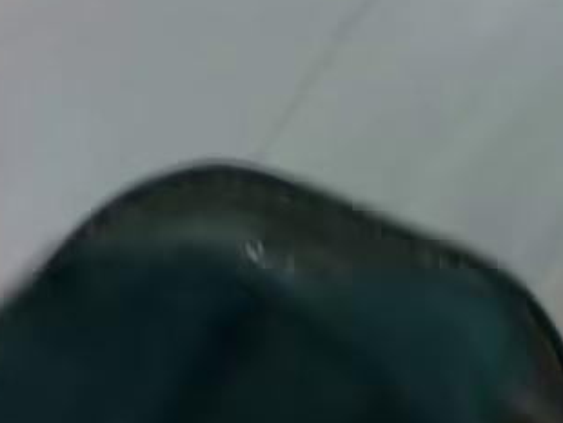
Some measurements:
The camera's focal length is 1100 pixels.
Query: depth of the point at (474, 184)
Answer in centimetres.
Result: 106.7 centimetres
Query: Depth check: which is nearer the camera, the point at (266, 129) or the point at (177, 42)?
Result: The point at (177, 42)
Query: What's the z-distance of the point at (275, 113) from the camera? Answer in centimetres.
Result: 73.6 centimetres
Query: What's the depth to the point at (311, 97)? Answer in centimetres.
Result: 75.6 centimetres
